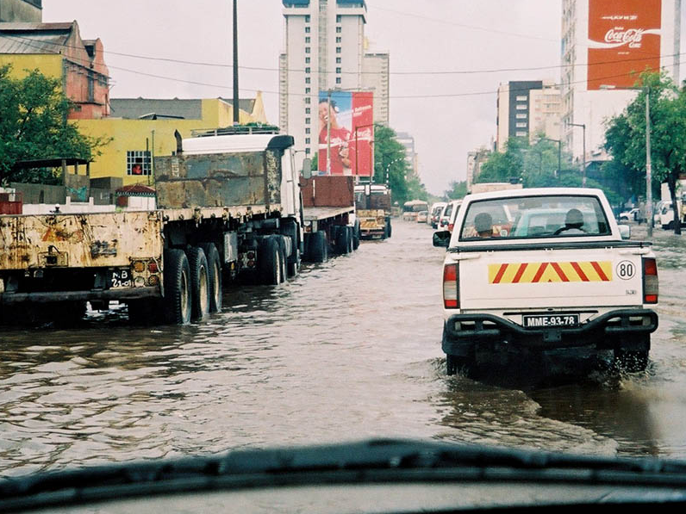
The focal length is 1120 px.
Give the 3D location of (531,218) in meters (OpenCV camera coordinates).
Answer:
(1.80, -0.37, 10.74)

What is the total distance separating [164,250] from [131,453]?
7.09 metres

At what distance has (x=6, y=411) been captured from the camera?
8011 millimetres

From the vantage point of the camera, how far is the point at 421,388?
8.92m

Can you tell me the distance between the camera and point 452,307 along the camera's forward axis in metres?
9.22

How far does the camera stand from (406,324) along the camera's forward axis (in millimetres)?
13827

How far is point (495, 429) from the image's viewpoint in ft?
23.6

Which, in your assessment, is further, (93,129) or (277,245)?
(93,129)

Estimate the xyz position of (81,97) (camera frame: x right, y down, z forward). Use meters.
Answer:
(-18.07, -11.01, 77.69)

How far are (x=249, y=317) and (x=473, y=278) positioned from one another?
6.37 meters

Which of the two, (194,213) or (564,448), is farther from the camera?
(194,213)

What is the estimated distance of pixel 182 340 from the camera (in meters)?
12.4

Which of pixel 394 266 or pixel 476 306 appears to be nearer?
pixel 476 306

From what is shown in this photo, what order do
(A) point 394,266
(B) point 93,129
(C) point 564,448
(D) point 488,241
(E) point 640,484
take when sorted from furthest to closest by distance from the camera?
(B) point 93,129
(A) point 394,266
(D) point 488,241
(C) point 564,448
(E) point 640,484

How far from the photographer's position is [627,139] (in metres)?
68.1

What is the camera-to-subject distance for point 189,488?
224cm

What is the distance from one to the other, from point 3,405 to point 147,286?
4798 millimetres

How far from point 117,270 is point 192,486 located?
36.4ft

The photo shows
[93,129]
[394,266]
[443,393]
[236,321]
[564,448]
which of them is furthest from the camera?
[93,129]

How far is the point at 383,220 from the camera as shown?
166ft

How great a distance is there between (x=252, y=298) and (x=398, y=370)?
870cm

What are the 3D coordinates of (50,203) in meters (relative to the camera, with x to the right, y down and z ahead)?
(-10.96, -2.00, 42.07)

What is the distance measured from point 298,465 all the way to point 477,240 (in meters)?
8.33
